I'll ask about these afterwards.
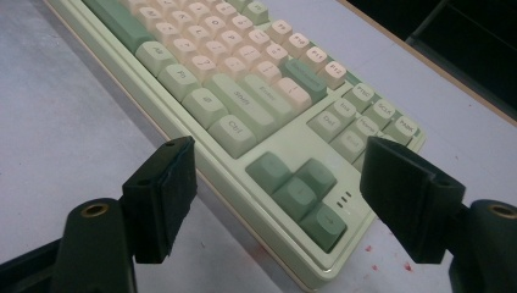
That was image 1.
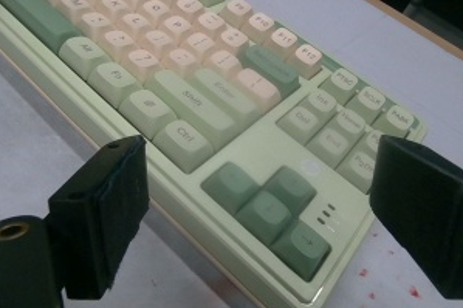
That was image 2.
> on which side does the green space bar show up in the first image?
left
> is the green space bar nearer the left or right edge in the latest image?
left
